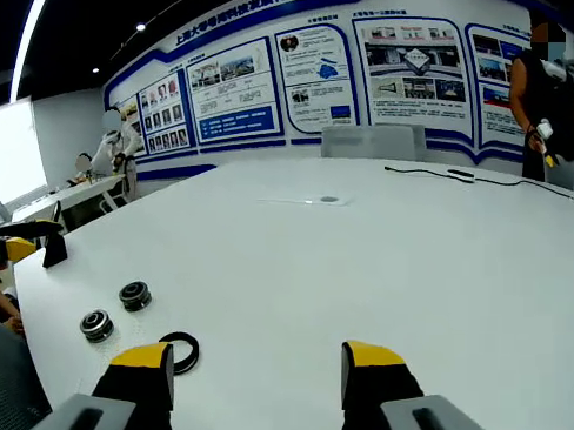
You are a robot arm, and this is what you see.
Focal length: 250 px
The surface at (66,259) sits 0.39 m from the camera.
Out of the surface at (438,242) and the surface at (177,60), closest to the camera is the surface at (438,242).
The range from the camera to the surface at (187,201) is 0.69 m.
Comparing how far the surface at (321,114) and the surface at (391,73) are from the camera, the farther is the surface at (321,114).
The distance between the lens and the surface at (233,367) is 0.18 m.
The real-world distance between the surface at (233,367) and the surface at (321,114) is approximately 2.25 m.
